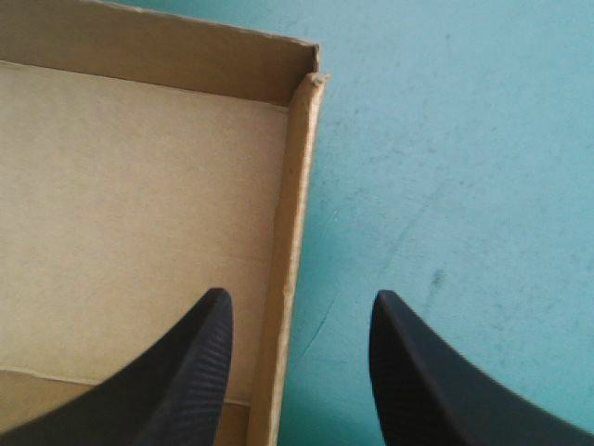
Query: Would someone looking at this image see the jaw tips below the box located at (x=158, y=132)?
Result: yes
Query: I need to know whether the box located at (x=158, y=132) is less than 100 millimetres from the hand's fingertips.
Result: no
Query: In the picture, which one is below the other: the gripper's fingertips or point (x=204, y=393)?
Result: point (x=204, y=393)
